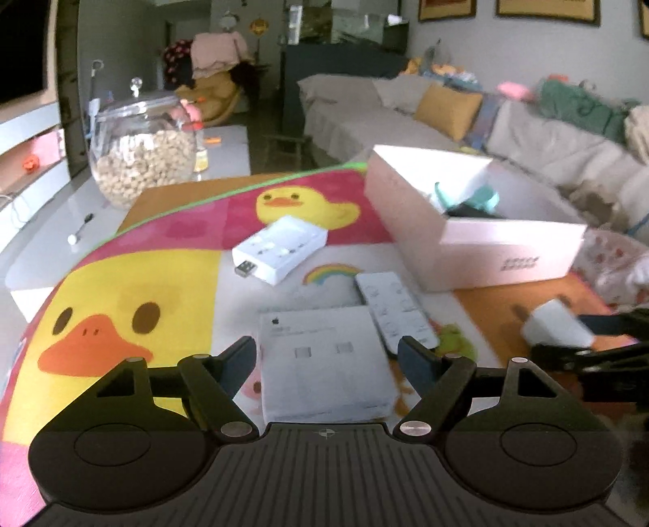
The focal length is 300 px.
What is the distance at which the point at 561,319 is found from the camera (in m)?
0.19

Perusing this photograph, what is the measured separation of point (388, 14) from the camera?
74.30 inches

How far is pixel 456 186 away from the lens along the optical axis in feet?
1.27

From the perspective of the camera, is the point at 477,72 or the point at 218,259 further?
the point at 477,72

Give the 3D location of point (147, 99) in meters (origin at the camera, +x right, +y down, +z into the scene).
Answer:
(-0.396, -0.374, 0.516)

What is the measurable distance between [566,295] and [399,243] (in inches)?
7.72

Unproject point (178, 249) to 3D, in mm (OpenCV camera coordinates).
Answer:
(-139, -17, 265)

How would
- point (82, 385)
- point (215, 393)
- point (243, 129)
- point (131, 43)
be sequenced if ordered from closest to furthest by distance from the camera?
point (215, 393) → point (82, 385) → point (243, 129) → point (131, 43)

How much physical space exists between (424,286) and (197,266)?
19.4cm

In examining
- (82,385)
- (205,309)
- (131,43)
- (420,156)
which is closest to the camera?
(82,385)

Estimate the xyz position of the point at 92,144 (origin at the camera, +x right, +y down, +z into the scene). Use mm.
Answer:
(-526, -279, 494)

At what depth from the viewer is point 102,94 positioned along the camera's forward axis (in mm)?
2337

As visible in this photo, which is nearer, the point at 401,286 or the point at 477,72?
the point at 401,286

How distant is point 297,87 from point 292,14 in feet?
2.07

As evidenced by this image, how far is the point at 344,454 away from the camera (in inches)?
2.04

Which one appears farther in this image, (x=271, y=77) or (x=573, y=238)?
(x=271, y=77)

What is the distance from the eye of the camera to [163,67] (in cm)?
185.0

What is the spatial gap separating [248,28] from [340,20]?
3262 mm

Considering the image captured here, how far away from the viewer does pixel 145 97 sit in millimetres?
516

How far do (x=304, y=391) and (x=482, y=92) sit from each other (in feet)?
4.75

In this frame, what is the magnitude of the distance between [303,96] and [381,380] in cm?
216.4

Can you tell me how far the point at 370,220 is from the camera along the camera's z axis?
0.34 m

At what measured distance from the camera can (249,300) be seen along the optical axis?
22.5 cm
